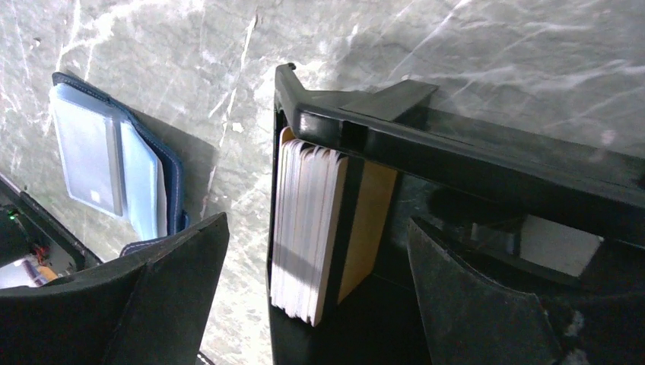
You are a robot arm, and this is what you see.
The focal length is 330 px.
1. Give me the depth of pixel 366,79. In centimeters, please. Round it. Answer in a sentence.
From the viewpoint of this photo, pixel 366,79 is 15cm away.
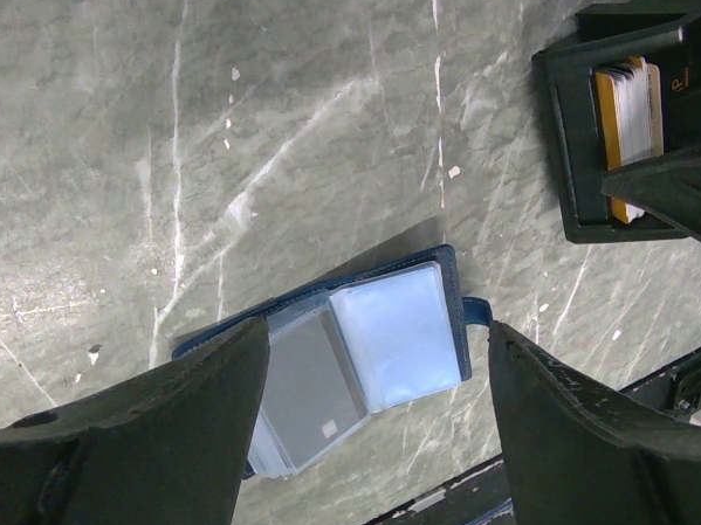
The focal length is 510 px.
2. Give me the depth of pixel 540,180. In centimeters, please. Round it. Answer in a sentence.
From the viewpoint of this photo, pixel 540,180 is 31cm away.
